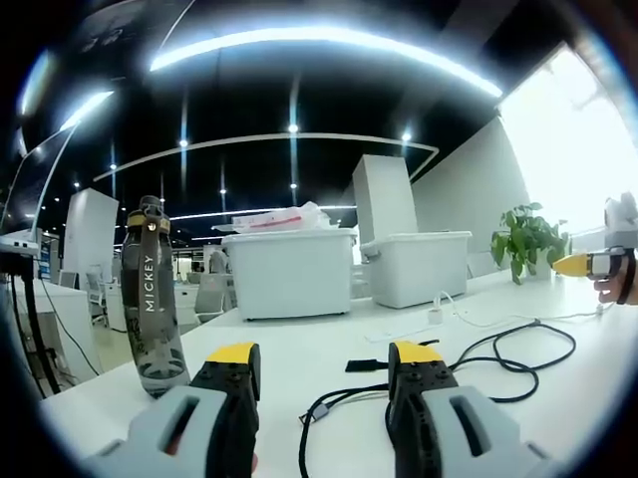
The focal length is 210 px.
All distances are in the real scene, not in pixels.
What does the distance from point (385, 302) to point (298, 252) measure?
1.179ft

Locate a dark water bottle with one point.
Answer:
[152, 298]

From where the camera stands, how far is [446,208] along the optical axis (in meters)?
3.229

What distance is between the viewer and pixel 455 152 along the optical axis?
281.2cm

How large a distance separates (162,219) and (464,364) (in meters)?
0.422

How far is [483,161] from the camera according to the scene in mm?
2203

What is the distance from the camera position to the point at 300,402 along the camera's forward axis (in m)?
0.185

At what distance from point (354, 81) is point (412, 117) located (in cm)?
102.9

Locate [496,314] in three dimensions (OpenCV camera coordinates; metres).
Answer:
(0.402, 0.169, 0.348)

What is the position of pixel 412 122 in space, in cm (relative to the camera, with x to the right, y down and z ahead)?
(126.2, -174.4, 252.1)

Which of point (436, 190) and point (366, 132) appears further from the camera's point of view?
point (436, 190)

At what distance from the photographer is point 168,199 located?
12.943ft

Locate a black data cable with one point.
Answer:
[519, 344]

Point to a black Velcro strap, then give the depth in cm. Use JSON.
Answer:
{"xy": [365, 365], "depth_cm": 26.9}

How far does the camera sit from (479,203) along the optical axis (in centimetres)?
240.4

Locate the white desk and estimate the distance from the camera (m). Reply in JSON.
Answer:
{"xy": [298, 348], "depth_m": 0.374}

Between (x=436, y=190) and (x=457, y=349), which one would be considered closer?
(x=457, y=349)

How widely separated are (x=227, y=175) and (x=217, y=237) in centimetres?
211.8

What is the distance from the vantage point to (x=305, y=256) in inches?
25.24

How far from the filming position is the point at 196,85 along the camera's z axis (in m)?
1.588

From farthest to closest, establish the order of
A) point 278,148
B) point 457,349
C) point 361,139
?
point 278,148
point 361,139
point 457,349
